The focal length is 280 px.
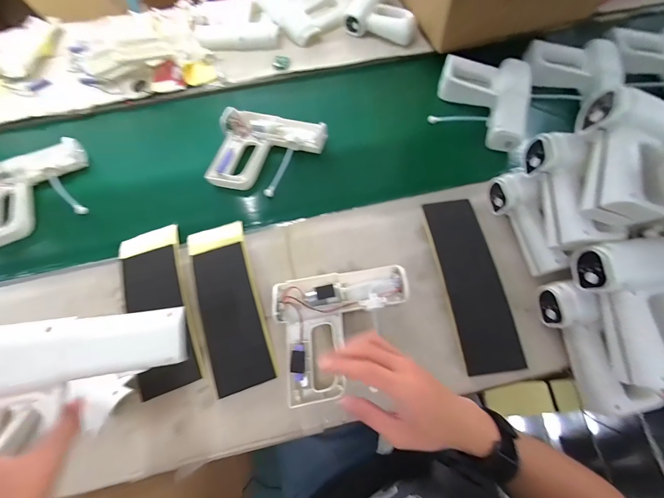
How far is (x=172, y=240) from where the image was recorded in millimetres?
522

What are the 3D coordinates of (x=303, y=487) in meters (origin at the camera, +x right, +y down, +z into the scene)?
(-0.051, 0.433, 0.513)

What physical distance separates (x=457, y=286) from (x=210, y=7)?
96.8 cm

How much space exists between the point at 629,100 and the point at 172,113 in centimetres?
84.2

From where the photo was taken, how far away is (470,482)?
290 mm

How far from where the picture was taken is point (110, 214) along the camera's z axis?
1.960 feet

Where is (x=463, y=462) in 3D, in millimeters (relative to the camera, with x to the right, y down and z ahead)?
(137, 223, 296)

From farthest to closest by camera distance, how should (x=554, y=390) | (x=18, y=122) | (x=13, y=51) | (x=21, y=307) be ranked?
1. (x=554, y=390)
2. (x=13, y=51)
3. (x=18, y=122)
4. (x=21, y=307)

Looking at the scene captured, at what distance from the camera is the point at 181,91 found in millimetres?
685

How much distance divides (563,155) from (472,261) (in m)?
0.20

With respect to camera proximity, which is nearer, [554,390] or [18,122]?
[18,122]

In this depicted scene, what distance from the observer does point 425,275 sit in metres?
0.49

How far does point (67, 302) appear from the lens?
0.52m

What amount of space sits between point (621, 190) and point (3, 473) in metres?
0.68

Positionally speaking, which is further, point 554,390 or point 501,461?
point 554,390

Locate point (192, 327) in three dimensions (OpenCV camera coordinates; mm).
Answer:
(-228, 128, 461)

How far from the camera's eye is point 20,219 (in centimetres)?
55.6

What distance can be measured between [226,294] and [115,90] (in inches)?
24.00

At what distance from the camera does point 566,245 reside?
0.41 meters

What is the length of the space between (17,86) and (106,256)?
52.2 centimetres

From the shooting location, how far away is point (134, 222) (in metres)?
0.61

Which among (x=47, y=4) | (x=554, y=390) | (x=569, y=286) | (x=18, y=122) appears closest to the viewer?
(x=569, y=286)

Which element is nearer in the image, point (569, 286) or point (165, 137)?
point (569, 286)
